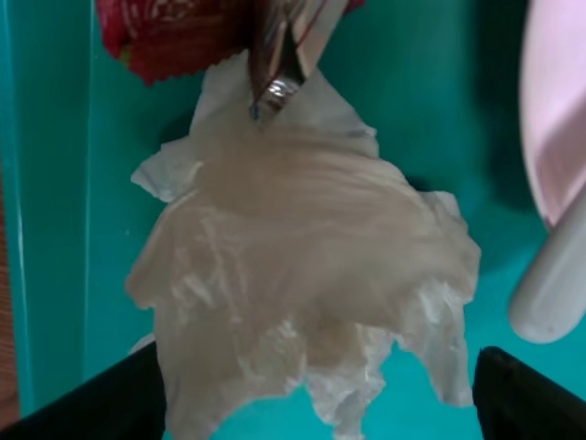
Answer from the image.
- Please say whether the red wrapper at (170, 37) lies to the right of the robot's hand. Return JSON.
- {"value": false}
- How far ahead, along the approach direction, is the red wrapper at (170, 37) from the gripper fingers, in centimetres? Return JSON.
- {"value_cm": 1.2}
